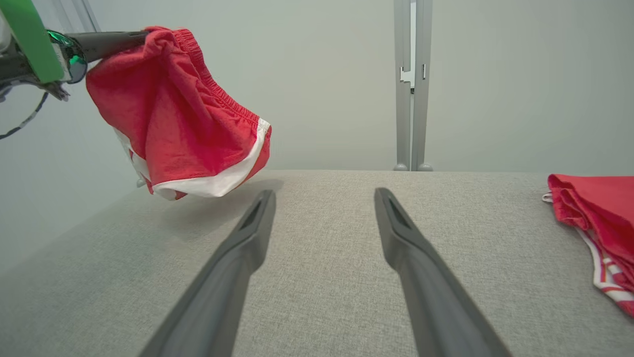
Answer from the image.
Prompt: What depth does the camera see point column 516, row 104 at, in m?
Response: 0.571 m

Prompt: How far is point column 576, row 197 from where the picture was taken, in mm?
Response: 251 mm

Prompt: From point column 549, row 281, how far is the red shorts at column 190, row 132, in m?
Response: 0.415 m

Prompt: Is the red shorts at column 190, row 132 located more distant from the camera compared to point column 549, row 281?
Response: yes

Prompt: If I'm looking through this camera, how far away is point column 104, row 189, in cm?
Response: 81.7 cm

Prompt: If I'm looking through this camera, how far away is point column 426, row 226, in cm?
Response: 29.0 cm

